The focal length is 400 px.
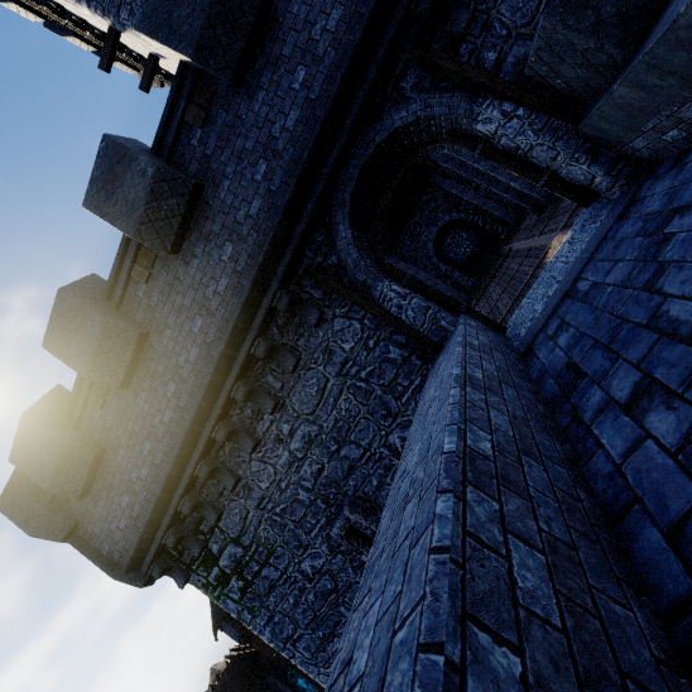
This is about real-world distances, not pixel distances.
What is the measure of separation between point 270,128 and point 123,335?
15.1 ft

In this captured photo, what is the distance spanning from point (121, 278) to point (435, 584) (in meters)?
8.14

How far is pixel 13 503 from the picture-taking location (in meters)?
9.53

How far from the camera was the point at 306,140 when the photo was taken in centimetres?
624

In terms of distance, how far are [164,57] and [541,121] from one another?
46.1ft

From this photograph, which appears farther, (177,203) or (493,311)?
(493,311)

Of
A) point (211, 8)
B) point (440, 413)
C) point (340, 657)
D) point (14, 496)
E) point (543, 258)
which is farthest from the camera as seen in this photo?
point (14, 496)

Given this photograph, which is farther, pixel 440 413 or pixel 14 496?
pixel 14 496

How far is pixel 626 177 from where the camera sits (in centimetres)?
536

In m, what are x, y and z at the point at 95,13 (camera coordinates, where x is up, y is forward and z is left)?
(10.63, 12.39, 7.99)

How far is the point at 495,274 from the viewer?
59.9 feet

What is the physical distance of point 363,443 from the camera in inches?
299

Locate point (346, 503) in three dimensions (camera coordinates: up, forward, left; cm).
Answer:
(-297, 785, -1)

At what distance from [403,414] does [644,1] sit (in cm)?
602

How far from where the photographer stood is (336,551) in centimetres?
827

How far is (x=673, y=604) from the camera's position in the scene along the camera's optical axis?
171 cm

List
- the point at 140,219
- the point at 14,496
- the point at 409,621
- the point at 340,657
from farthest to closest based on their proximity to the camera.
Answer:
the point at 14,496 > the point at 140,219 > the point at 340,657 > the point at 409,621

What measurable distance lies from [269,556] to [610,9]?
10090mm

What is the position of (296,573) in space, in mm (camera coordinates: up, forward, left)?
(-4718, 8680, 1038)

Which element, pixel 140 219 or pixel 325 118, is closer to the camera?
pixel 325 118

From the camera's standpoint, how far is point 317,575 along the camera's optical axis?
853 centimetres

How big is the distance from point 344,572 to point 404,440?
10.5ft

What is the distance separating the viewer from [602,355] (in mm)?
3524
